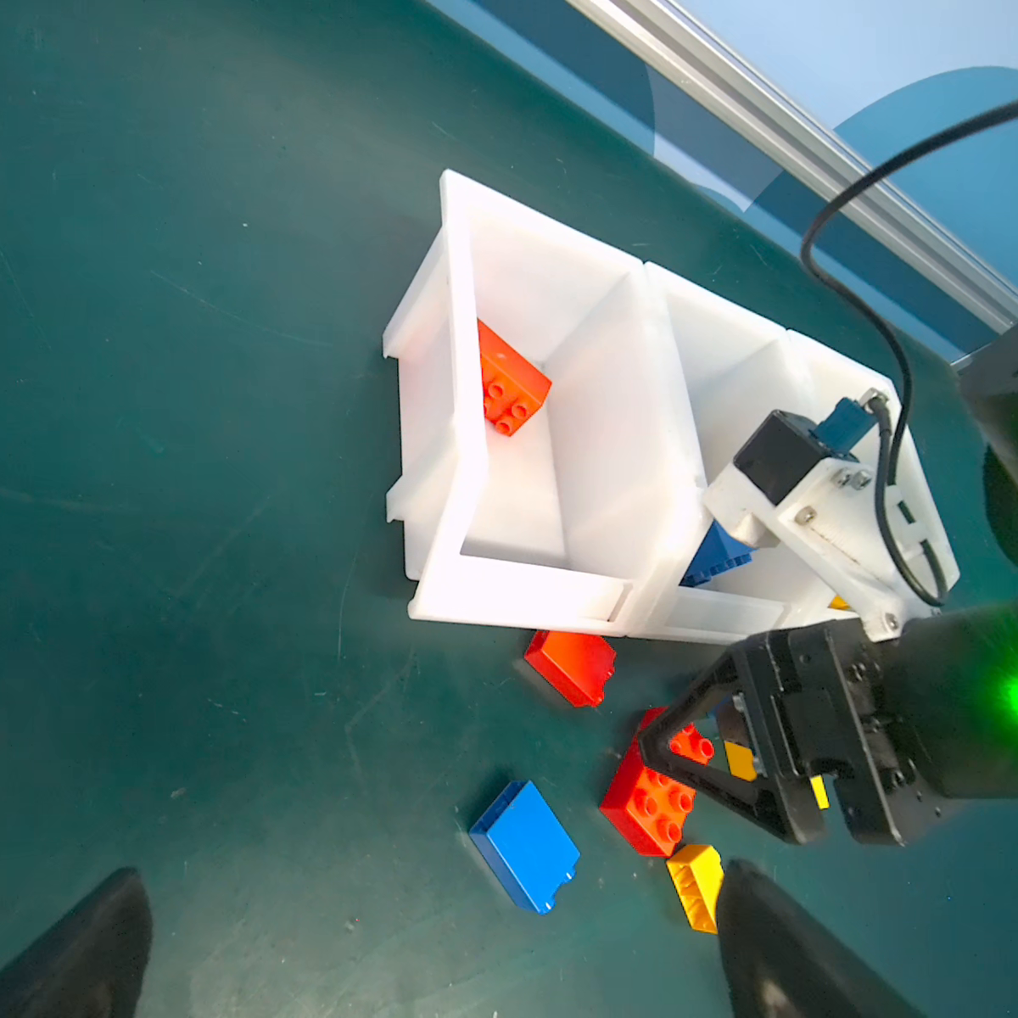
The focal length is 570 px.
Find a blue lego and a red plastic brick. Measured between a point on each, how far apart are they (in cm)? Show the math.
Blue lego: pixel (522, 842), depth: about 23.6 cm
Red plastic brick: pixel (573, 659), depth: about 27.7 cm
Gap in the image plane: about 7.0 cm
Depth gap = 27.7 - 23.6 = 4.1 cm
Total distance = sqrt(gap in the image plane^2 + depth gap^2) = sqrt(7.0^2 + 4.1^2) = 8.1 cm
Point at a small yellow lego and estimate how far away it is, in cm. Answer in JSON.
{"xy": [692, 867], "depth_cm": 27.4}
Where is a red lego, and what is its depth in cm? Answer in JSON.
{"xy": [647, 803], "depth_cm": 26.8}
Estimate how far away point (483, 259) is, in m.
0.283
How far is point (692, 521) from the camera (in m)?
0.256
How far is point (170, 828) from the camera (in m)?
0.196
